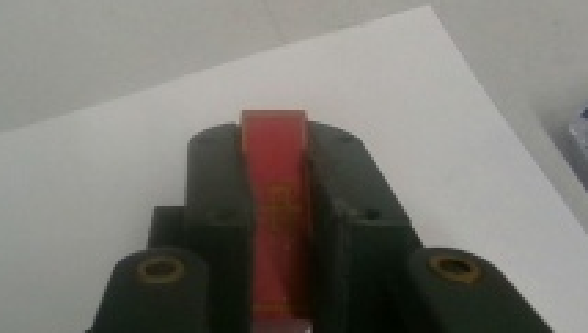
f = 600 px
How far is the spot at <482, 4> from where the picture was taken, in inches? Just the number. 6.4
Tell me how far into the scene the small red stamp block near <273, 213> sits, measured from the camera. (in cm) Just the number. 9.4
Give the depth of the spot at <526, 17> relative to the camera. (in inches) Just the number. 6.3
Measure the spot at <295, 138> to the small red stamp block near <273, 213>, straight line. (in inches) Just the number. 0.6
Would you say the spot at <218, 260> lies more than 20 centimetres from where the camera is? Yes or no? no
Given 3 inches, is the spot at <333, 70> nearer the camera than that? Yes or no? no
